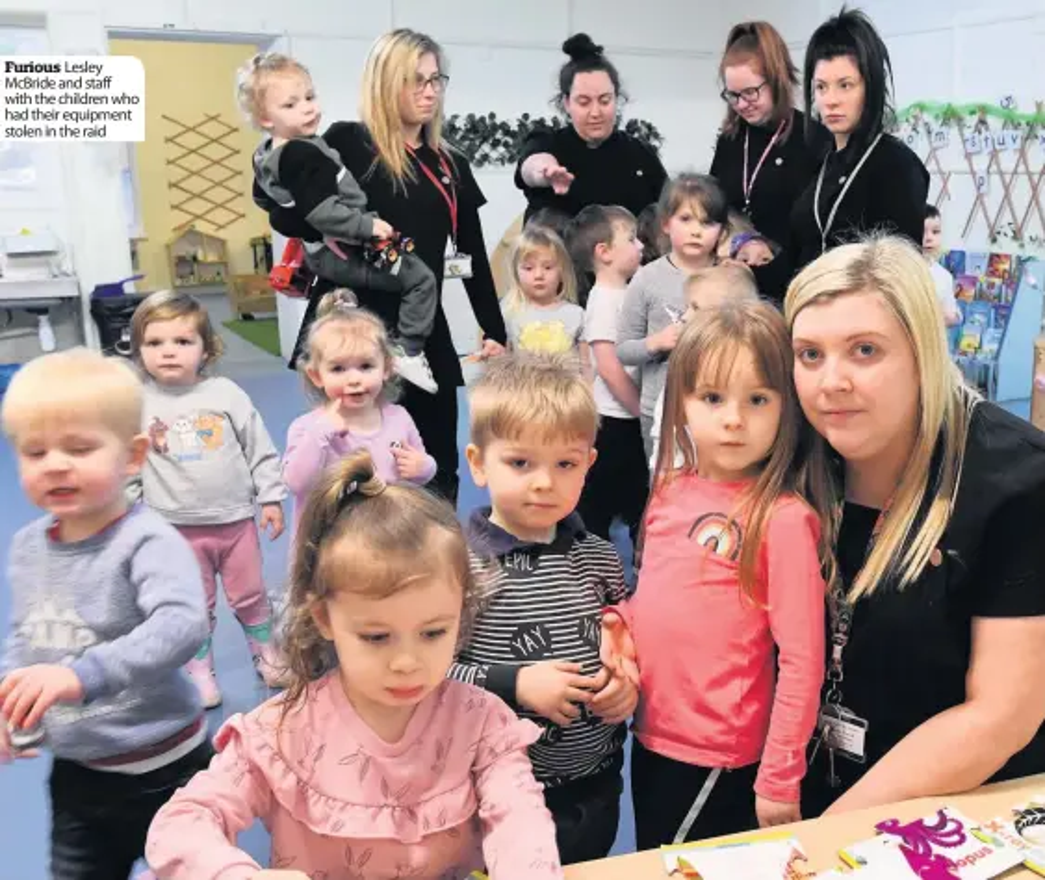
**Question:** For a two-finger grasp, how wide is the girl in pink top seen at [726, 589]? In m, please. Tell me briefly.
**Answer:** Probably around 0.26 meters.

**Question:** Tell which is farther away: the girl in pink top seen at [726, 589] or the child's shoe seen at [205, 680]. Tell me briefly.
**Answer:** Farther: the child's shoe

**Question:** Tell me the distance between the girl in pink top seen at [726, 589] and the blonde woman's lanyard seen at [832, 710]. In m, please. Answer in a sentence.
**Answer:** It's about 0.22 meters.

